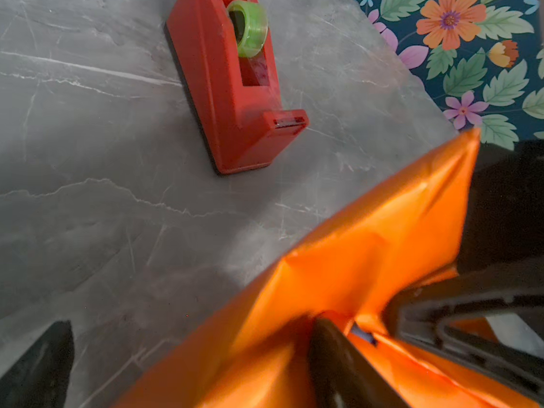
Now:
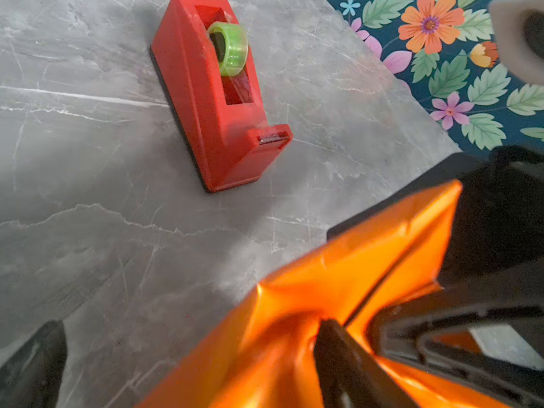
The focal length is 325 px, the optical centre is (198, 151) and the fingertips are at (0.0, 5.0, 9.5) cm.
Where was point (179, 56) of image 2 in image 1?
[196, 33]
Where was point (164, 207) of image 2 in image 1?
[174, 187]
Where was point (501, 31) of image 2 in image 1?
out of view
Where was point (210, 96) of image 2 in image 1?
[226, 76]
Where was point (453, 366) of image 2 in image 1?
[470, 353]
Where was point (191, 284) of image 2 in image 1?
[198, 265]
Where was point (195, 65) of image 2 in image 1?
[212, 43]
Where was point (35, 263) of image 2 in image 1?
[43, 234]
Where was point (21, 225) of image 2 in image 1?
[30, 195]
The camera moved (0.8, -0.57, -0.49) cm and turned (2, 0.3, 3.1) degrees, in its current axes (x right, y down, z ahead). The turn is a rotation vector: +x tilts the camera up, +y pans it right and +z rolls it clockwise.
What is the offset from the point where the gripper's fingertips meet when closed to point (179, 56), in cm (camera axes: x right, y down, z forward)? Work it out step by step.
Same point in image 1: (196, 33)
Lens distortion: small, but non-square pixels can throw off triangulation
Depth by eye: about 28.0 cm
Right of the camera: about -1.6 cm
Down from the camera: about -7.7 cm
From the fingertips = (right, down, depth) - fingertips = (-1.6, -7.7, 28.0) - (0.0, 5.0, 9.5) = (-1.6, -12.7, 18.5) cm
Would the fingertips close on that exact spot? no
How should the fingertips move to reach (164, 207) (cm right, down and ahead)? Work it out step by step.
Same point in image 1: (174, 187)
Lens distortion: small
Corrected for the turn = (174, 187) rotated by (-2, -0.3, -3.1) degrees = (174, 200)
Parallax in x = 174 - 164 = 10 px
Pixels from centre = 174 - 198 = -24 px
Depth = (focal length * move right - pixels from centre * move ahead) / parallax = (325 * 0.8 - (-24) * (-0.49)) / 10 = (260 - 11.76) / 10 = 248.24 / 10 = 24.8 cm
Right of the camera: about -2.5 cm
Down from the camera: about 4.0 cm
From the fingertips = (right, down, depth) - fingertips = (-2.5, 4.0, 24.8) - (0.0, 5.0, 9.5) = (-2.5, -1.0, 15.3) cm
Would the fingertips close on that exact spot? no
